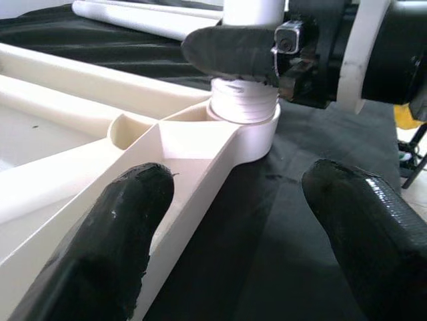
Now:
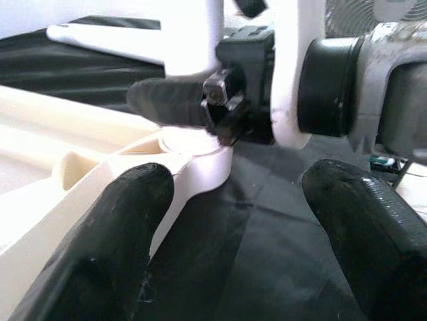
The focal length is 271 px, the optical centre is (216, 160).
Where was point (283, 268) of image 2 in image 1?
[313, 234]
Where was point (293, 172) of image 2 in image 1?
[320, 148]
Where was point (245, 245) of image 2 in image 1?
[276, 211]
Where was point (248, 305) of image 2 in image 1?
[280, 264]
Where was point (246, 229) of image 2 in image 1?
[276, 197]
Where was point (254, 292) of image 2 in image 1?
[285, 253]
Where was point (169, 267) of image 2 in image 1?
[204, 226]
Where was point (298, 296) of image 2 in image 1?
[327, 259]
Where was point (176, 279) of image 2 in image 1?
[211, 237]
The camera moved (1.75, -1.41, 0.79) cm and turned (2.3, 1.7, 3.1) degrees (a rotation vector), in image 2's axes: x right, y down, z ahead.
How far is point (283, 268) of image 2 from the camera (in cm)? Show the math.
Match in image 1: (313, 234)
Lens distortion: small
Corrected for the turn = (313, 234) rotated by (-2.3, -1.7, -3.1) degrees = (309, 240)
Disparity in y = 240 − 268 = -28 px
Pixels from centre = 240 − 160 = 80 px
Depth = (focal length × move down − pixels from centre × move ahead) / disparity = (271 × (-1.41) − 80 × 0.79) / (-28) = (-382.11 − 63.2) / (-28) = -445.31 / (-28) = 15.9 cm
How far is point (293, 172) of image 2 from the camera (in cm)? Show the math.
Match in image 1: (320, 148)
Lens distortion: small
Corrected for the turn = (320, 148) rotated by (-2.3, -1.7, -3.1) degrees = (310, 154)
Disparity in y = 154 − 172 = -18 px
Pixels from centre = 154 − 160 = -6 px
Depth = (focal length × move down − pixels from centre × move ahead) / disparity = (271 × (-1.41) − (-6) × 0.79) / (-18) = (-382.11 − (-4.74)) / (-18) = -377.37 / (-18) = 21.0 cm
